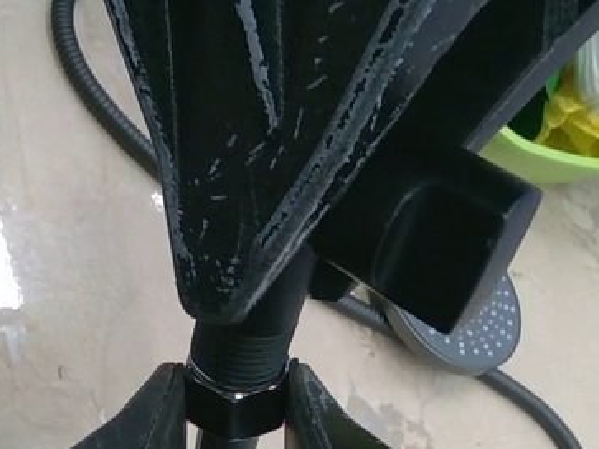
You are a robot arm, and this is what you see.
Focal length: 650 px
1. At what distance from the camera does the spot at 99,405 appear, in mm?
Looks like 326 mm.
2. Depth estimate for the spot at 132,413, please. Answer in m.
It's 0.10 m away.
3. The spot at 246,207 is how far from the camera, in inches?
Depth: 4 in.
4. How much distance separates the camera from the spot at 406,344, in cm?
Roughly 45 cm from the viewpoint.
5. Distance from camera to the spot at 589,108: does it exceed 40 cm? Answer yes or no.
yes
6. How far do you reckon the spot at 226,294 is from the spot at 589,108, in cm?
About 47 cm.
